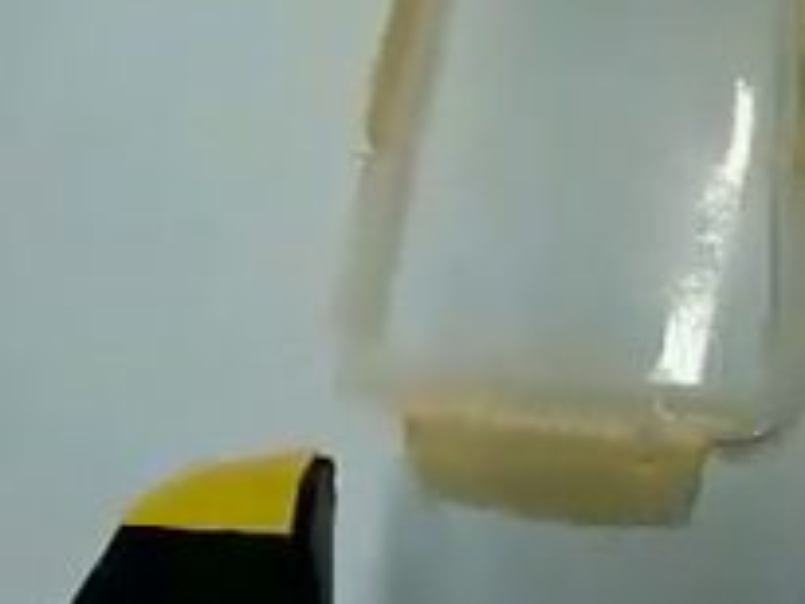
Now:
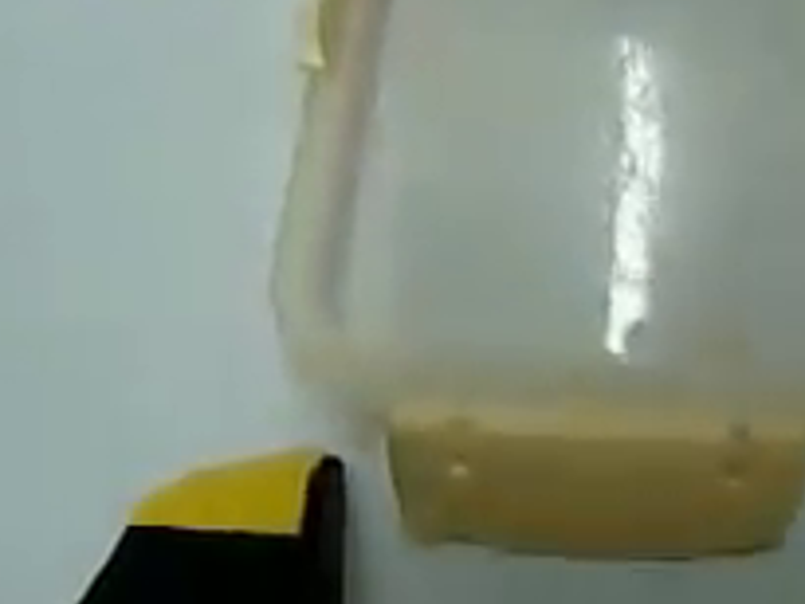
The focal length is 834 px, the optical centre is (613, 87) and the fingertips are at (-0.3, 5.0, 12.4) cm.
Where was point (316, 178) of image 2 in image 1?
[366, 236]
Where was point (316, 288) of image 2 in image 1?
[363, 316]
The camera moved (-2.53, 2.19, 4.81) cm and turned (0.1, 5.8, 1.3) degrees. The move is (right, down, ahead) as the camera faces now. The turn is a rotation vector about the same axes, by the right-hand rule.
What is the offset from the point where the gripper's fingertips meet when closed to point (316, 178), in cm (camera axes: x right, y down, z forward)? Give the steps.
Match in image 1: (366, 236)
Lens distortion: small
Without the rotation = (366, 236) rotated by (-0.1, -5.8, -1.3) degrees = (275, 250)
Shift in y = 250 − 178 = 72 px
Pixels from centre = 250 − 87 = 163 px
Depth = (focal length × move down − pixels from centre × move ahead) / shift = (834 × 2.19 − 163 × 4.81) / 72 = (1826.46 − 784.03) / 72 = 1042.43 / 72 = 14.5 cm
Right of the camera ≈ -5.5 cm
Down from the camera ≈ 1.7 cm
Offset = (right, down, depth) − fingertips = (-5.5, 1.7, 14.5) − (-0.3, 5.0, 12.4) = (-5.2, -3.3, 2.1) cm
Would closing now pinch that exact spot? no
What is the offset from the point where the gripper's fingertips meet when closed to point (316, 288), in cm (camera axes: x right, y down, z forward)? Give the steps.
Match in image 1: (363, 316)
Lens distortion: too large to triangulate
Depth by eye ≈ 13.6 cm
Right of the camera ≈ -5.2 cm
Down from the camera ≈ 3.5 cm
Offset = (right, down, depth) − fingertips = (-5.2, 3.5, 13.6) − (-0.3, 5.0, 12.4) = (-4.9, -1.5, 1.2) cm
Would closing now pinch that exact spot? maybe
